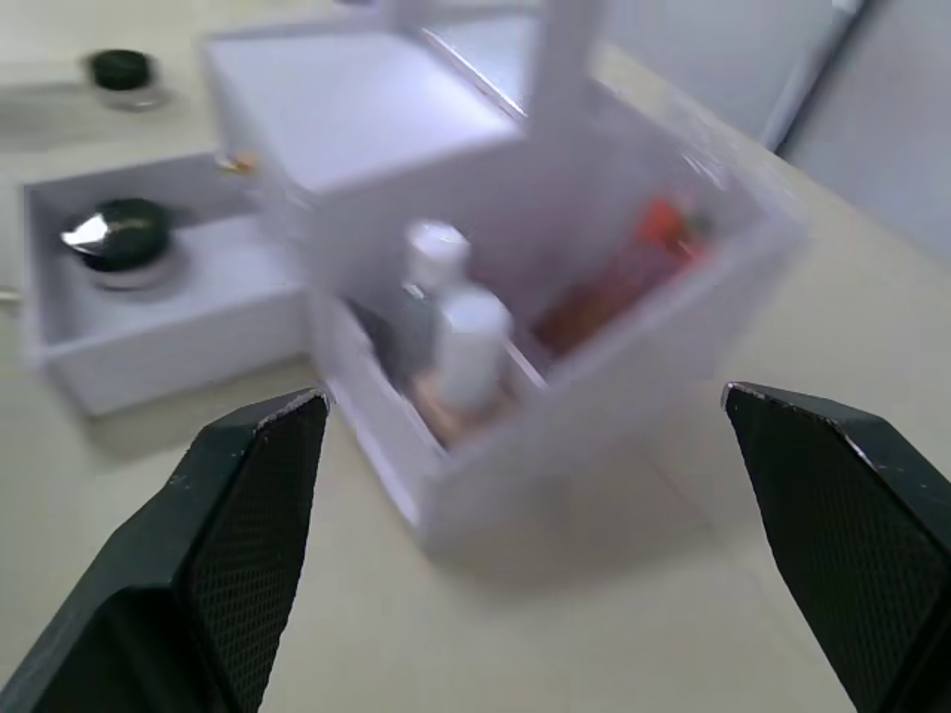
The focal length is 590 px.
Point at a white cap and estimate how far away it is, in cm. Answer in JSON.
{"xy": [473, 330], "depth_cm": 20.1}
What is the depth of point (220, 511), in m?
0.061
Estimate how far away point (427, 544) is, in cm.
26.6
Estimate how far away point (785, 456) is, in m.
0.085
